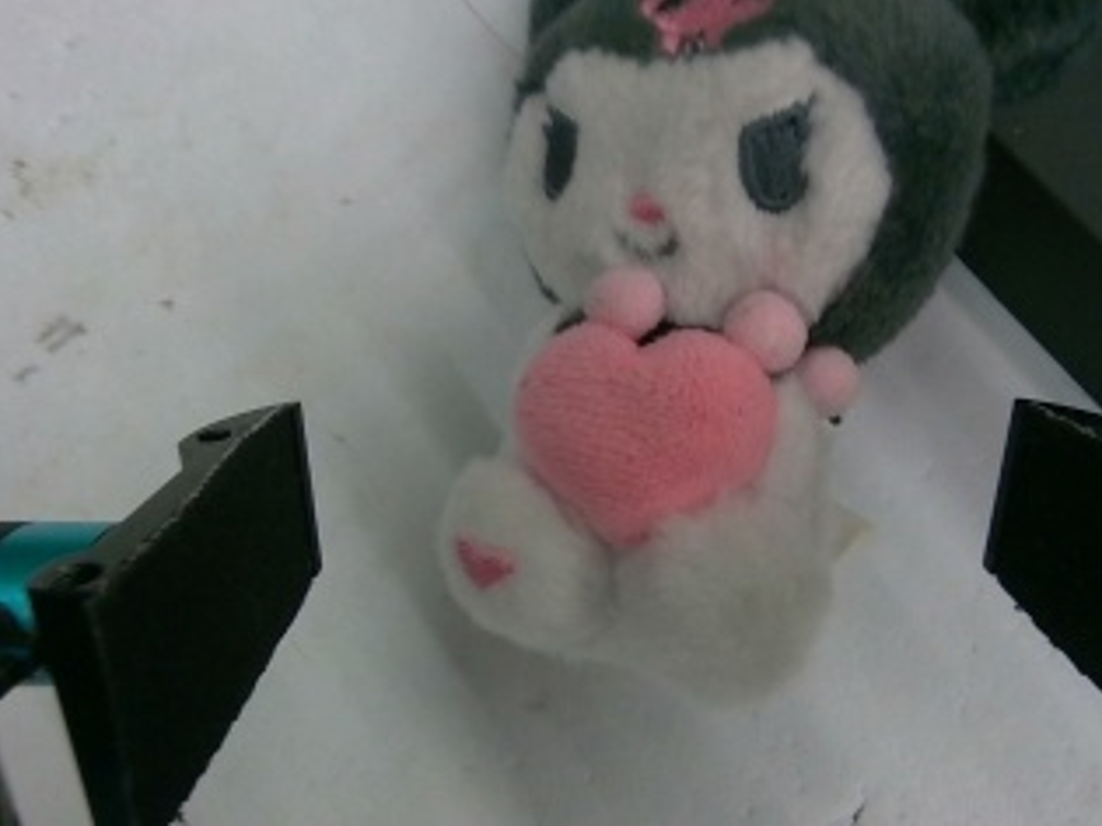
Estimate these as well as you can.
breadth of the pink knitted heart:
2.7 cm
